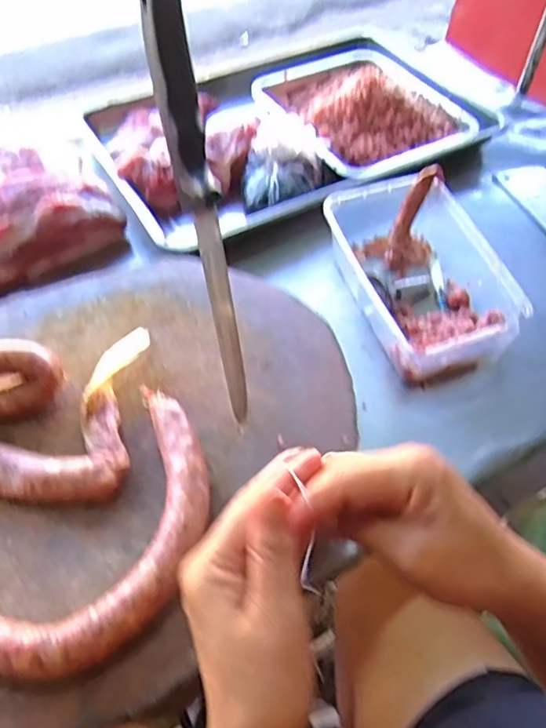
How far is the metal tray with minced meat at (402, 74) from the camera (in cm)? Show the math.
Endpoints: (251, 86), (501, 124)
Physical size: about 40.2 cm
Size in pixels = sqrt((501 - 251)^2 + (124 - 86)^2) = 253 px
Focal length: about 560 px
Distance = focal length * physical size / size in pixels = 560 * 40.2 / 253 = 89.0 cm
